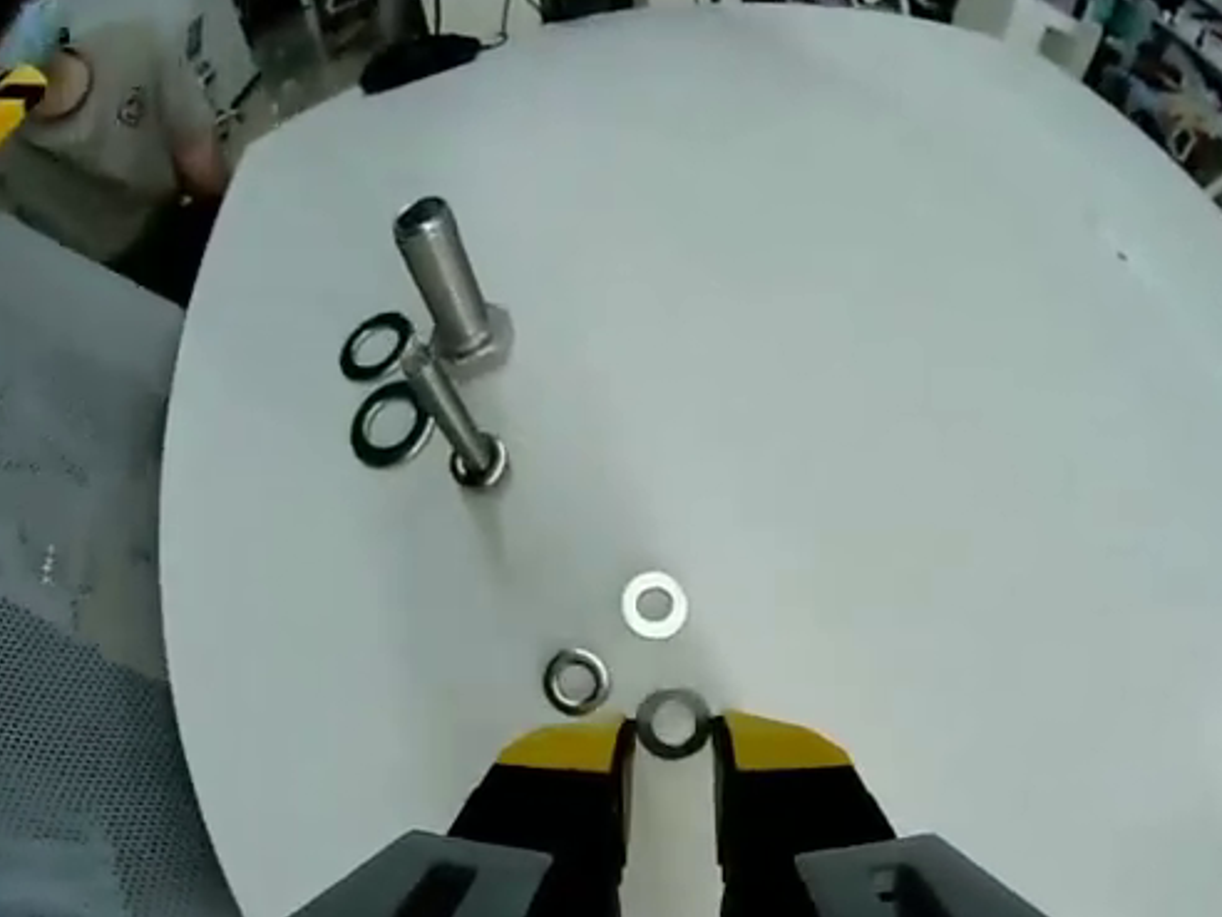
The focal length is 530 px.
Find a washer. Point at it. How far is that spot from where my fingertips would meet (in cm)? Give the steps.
Where the fingertips would meet: at (694, 700), depth: about 12.8 cm
Washer: at (651, 582), depth: about 15.2 cm
Forward = object depth - fingertip depth = 15.2 - 12.8 = 2.4 cm
Right of the fingertips: about -1.1 cm
Down from the fingertips: about -2.7 cm
Total distance = sqrt(forward^2 + right^2 + down^2) = sqrt(2.4^2 + (-1.1)^2 + (-2.7)^2) = 3.8 cm
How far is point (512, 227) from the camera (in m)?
0.219
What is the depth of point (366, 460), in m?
0.170
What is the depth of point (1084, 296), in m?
0.209
